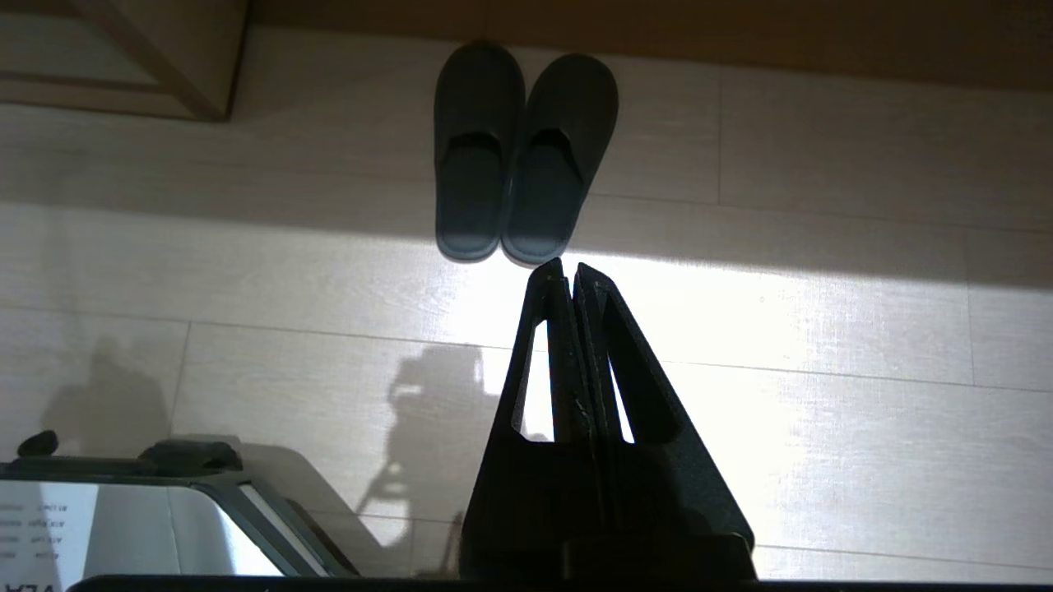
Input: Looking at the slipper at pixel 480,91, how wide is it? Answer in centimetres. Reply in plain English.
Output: About 9.3 cm.
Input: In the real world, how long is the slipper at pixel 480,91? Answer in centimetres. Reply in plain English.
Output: I'd guess 26.6 cm.
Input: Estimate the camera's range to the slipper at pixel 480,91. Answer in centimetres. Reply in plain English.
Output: Around 62.3 cm.
